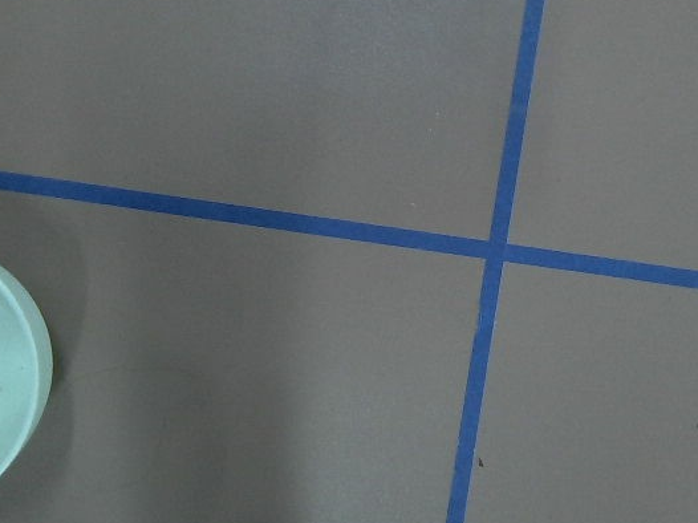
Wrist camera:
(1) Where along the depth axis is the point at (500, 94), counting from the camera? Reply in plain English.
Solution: It's about 34.1 cm away.
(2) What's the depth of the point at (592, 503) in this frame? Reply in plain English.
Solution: About 35.1 cm.
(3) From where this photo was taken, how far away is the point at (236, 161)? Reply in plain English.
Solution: The depth is 34.2 cm.
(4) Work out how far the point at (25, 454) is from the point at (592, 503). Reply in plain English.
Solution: Straight line: 32.5 cm.
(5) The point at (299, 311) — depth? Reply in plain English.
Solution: Roughly 34.5 cm.
